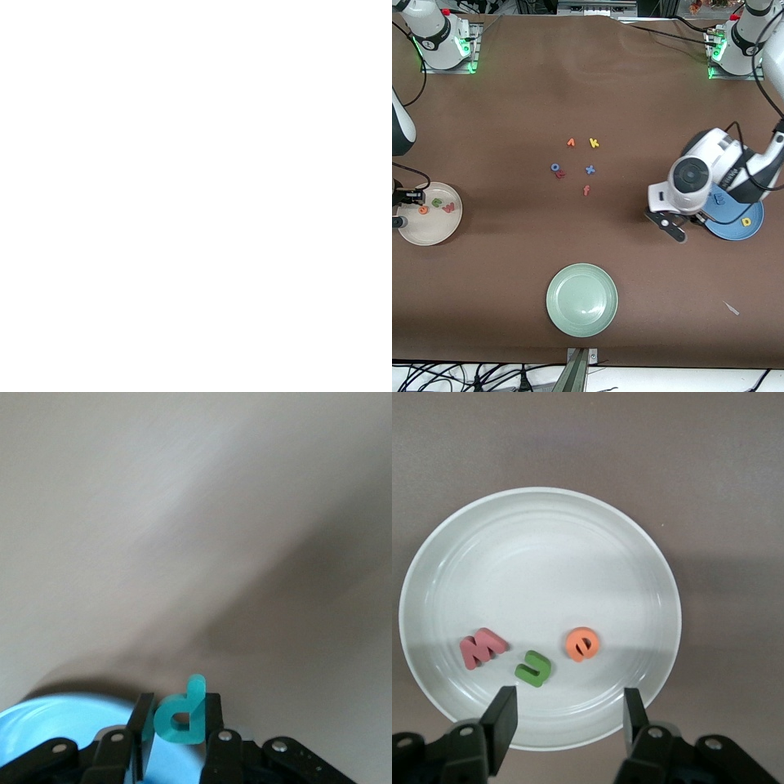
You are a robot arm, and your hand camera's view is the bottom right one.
[INFO] pixel (533, 489) distance from viewpoint: 20.2 cm.
[INFO] distance camera to the beige plate at (542, 572): 23.5 cm.
[INFO] measured depth of pixel (567, 439): 21.9 cm.
[INFO] pixel (622, 596)–pixel (487, 442) distance: 14.5 cm.
[INFO] pixel (487, 442) distance from viewpoint: 21.8 cm.
[INFO] distance camera to pixel (489, 731): 12.1 cm.
[INFO] farthest of pixel (715, 413) and pixel (661, 702): Pixel (661, 702).
[INFO] pixel (622, 596) depth value: 24.1 cm.
